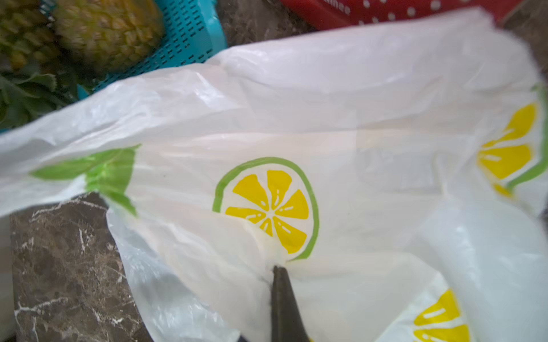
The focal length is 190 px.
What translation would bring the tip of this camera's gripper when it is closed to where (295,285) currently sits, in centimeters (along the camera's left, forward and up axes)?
(-1.3, 1.8, -1.4)

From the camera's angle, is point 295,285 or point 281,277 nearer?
point 281,277

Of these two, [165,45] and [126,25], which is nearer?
[126,25]

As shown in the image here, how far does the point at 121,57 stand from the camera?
26.3 centimetres

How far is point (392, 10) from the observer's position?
0.14 meters

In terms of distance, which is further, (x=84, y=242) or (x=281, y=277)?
(x=84, y=242)

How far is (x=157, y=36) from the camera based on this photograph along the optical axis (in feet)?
0.89

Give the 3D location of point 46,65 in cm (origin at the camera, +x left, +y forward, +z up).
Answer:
(26.7, 22.5, 11.5)

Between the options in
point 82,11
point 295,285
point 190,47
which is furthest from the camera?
point 190,47

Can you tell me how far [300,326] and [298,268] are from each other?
0.191 feet

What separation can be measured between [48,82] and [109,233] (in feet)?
0.80

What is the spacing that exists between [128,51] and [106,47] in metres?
0.02

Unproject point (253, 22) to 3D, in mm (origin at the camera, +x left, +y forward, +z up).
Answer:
(27, 269, 193)

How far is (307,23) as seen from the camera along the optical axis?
250mm

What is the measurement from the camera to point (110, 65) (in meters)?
0.27

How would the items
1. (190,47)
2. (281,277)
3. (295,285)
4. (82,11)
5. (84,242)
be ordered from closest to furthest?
(281,277) < (295,285) < (82,11) < (190,47) < (84,242)

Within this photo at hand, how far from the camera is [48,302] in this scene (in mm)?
391

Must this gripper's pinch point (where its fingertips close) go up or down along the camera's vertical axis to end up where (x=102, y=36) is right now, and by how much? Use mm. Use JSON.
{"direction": "up", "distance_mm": 203}

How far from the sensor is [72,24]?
0.742 feet

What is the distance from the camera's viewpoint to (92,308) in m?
0.36

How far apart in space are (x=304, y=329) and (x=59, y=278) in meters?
0.56

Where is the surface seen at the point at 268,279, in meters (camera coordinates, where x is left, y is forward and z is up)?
(0.002, 0.084, -0.045)

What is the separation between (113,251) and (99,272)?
0.172 feet

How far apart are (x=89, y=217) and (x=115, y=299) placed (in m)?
0.15

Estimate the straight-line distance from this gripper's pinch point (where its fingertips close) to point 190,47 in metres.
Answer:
0.33

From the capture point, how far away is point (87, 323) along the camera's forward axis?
36.3 cm

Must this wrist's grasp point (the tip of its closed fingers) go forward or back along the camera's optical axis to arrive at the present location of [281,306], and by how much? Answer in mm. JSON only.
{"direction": "back", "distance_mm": 26}
